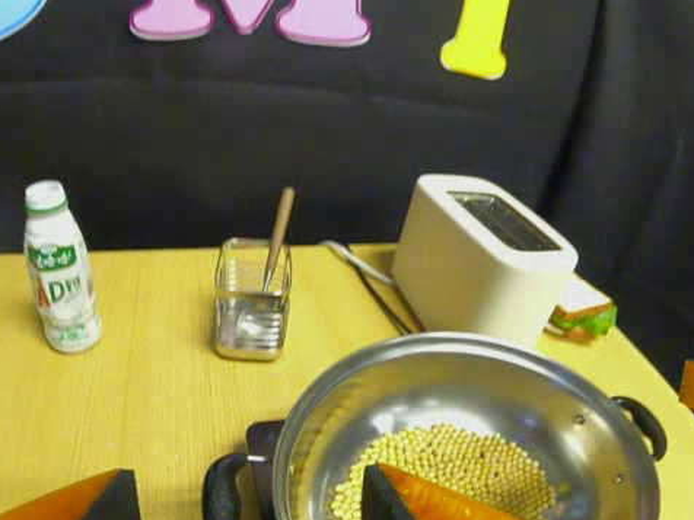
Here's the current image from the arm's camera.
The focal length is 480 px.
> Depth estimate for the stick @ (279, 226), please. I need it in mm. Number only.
514
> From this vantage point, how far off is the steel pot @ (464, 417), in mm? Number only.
359
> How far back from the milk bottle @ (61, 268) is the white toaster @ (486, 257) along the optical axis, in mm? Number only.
73
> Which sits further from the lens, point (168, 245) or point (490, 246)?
point (168, 245)
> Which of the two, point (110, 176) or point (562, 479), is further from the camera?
point (110, 176)
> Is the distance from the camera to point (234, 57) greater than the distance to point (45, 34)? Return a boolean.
True
